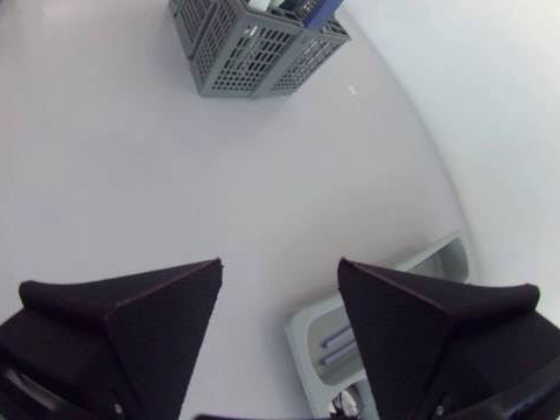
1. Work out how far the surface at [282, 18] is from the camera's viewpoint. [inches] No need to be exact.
7 inches
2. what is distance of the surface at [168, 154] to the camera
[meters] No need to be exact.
0.23 meters
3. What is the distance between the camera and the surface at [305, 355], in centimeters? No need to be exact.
20 centimeters
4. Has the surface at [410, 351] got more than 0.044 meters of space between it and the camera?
Yes
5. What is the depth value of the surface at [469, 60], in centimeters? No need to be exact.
45 centimeters
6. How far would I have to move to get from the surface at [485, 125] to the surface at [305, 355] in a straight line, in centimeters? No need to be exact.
63 centimeters
